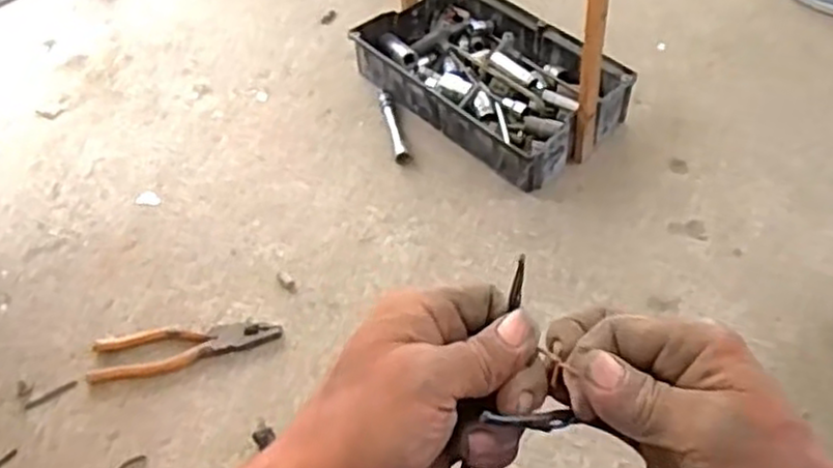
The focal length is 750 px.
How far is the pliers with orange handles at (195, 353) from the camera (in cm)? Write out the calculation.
Edge pixels: (90, 370), (283, 331)
Actual span parallel to the image plane: about 21.3 cm
Apparent span = sqrt((283 - 90)^2 + (370 - 331)^2) = 197 px
Distance = focal length * actual span / apparent span = 750 * 21.3 / 197 = 81.1 cm
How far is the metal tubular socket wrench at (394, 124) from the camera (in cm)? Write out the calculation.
Edge pixels: (381, 91), (404, 164)
Actual span parallel to the image plane: about 10.6 cm
Apparent span = sqrt((404 - 381)^2 + (164 - 91)^2) = 77 px
Distance = focal length * actual span / apparent span = 750 * 10.6 / 77 = 103.2 cm
